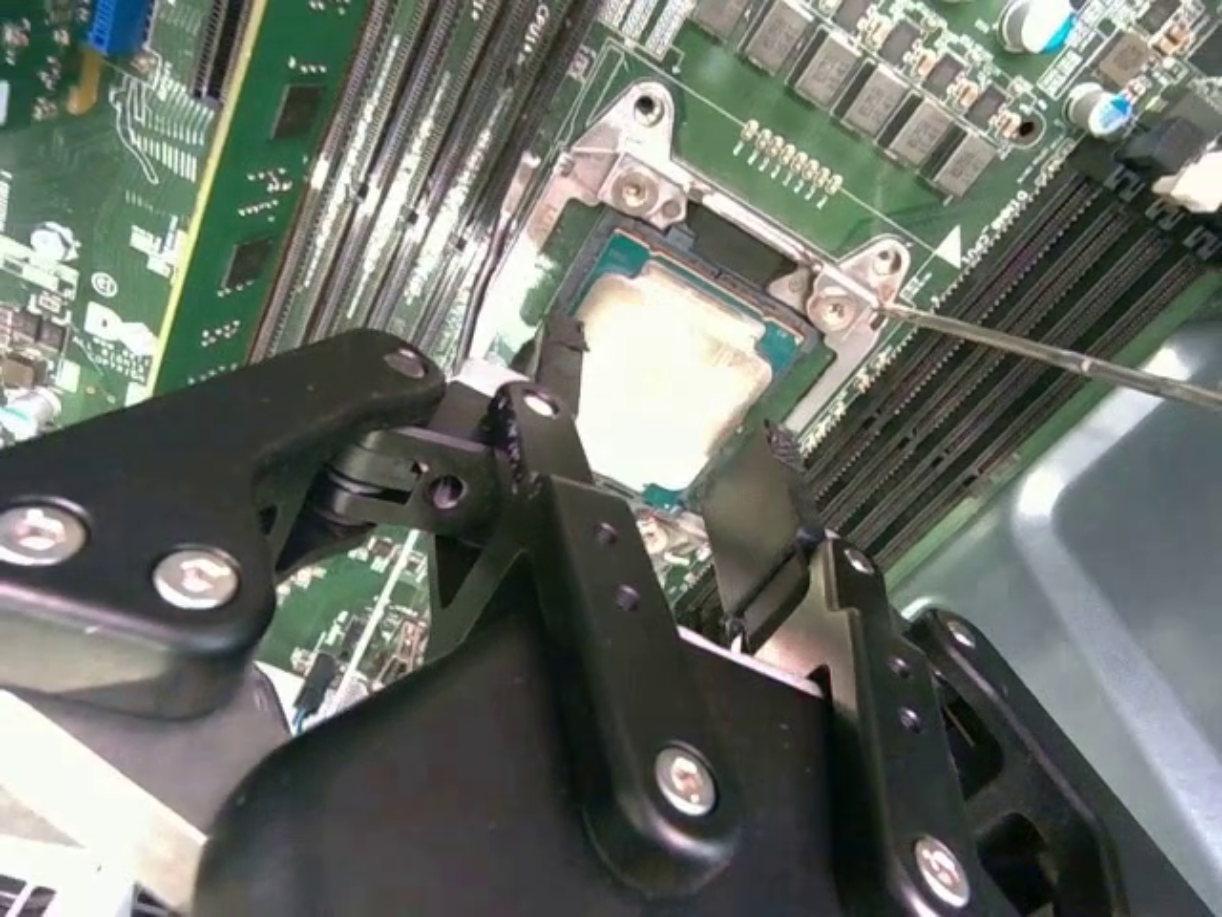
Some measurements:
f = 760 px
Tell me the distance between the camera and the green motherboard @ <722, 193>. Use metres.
0.143 m.
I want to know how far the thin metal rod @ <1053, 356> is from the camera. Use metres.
0.110 m.
